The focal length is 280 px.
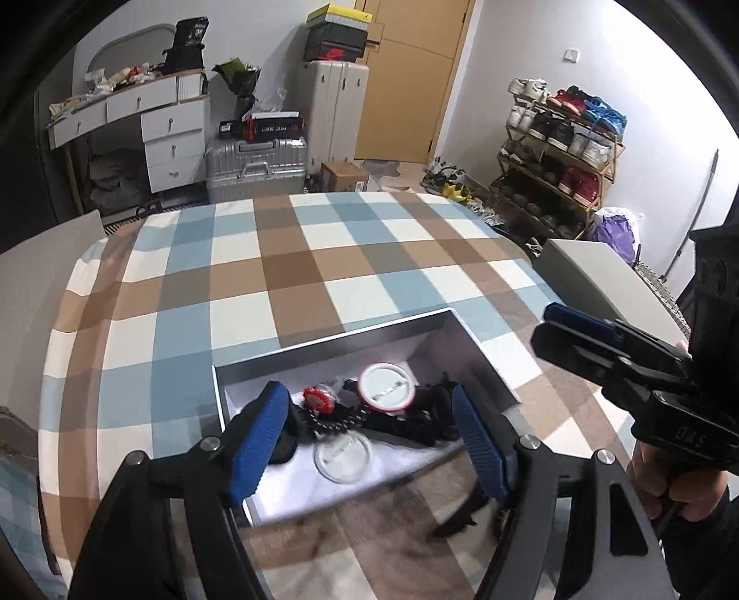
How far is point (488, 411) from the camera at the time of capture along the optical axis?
0.089 metres

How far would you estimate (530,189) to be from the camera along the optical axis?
1.325 m

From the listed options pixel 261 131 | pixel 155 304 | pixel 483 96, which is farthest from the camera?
pixel 483 96

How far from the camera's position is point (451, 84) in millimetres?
1635

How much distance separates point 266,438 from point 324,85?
151.0cm

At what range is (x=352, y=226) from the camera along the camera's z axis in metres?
0.400

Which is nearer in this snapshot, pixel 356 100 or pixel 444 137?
pixel 356 100

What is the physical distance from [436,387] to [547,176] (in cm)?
146.1

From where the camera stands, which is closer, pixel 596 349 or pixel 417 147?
pixel 596 349

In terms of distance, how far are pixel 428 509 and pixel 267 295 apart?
0.812 feet

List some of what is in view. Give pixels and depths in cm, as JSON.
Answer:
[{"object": "grey box", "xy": [481, 356], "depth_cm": 19.7}, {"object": "checked cloth", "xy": [296, 282], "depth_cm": 30.3}]

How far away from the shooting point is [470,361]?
20.8 centimetres

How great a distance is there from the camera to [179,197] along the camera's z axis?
1.196m

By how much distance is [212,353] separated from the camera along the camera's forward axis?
0.223m

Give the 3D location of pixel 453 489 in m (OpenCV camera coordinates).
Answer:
(0.063, 0.132, 0.180)

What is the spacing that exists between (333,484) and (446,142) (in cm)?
253.8

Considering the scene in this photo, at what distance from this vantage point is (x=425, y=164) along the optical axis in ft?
7.121

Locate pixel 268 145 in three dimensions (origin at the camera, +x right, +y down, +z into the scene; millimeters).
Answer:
(-441, -735, 1012)
